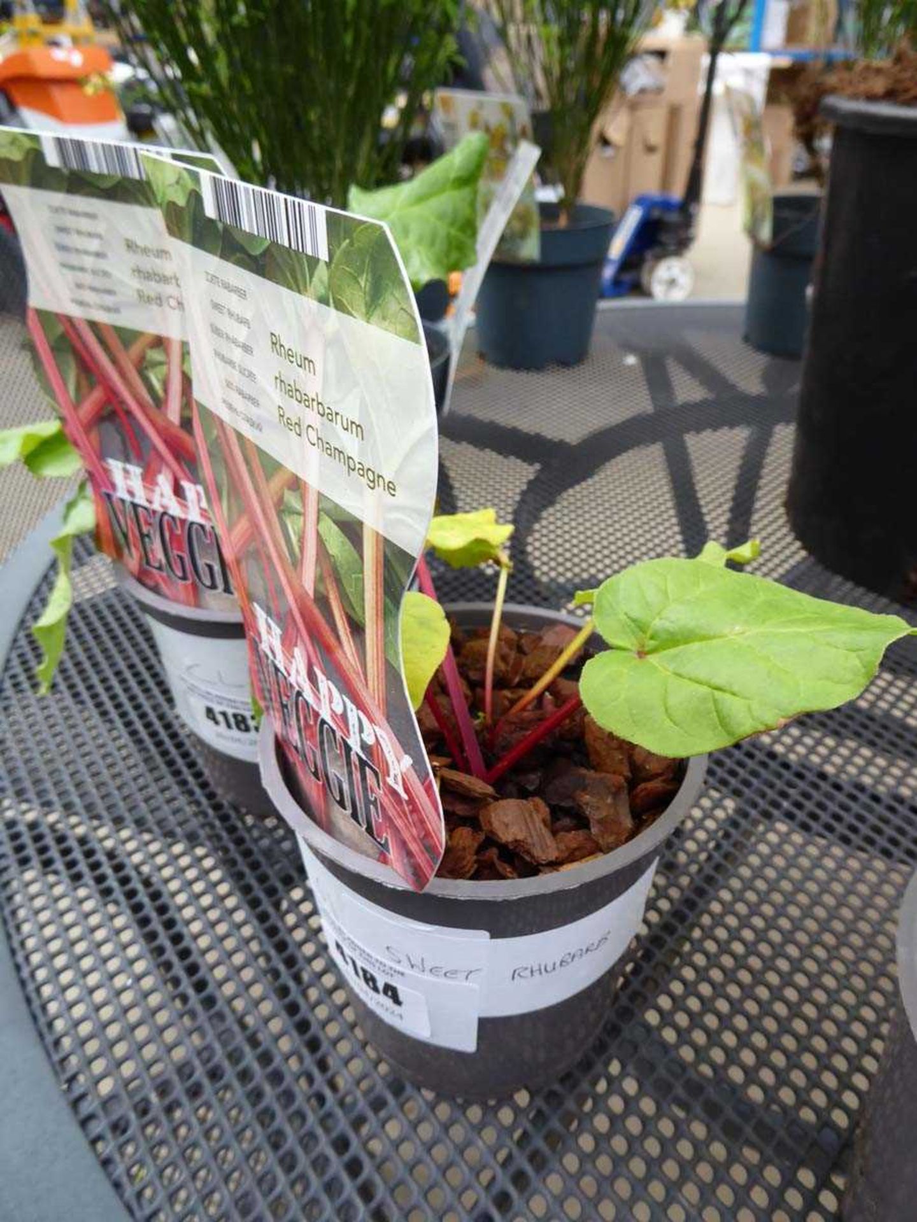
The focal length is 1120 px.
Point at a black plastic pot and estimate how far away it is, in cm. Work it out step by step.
Location: (479, 941)
Opposite edges: (325, 912), (611, 967)
Span in pixels = √((611 − 325)² + (967 − 912)²) = 291 px
Physical span ≈ 10.8 cm
Depth = focal length × physical span / span in pixels = 1120 × 10.8 / 291 = 41.6 cm
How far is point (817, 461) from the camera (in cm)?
64.5
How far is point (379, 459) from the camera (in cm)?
33.8
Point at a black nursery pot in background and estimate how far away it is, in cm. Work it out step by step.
Location: (547, 294)
Opposite edges: (503, 365), (600, 208)
Span in pixels = √((600 − 503)² + (365 − 208)²) = 185 px
Physical span ≈ 14.0 cm
Depth = focal length × physical span / span in pixels = 1120 × 14.0 / 185 = 84.8 cm
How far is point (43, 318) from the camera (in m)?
0.45
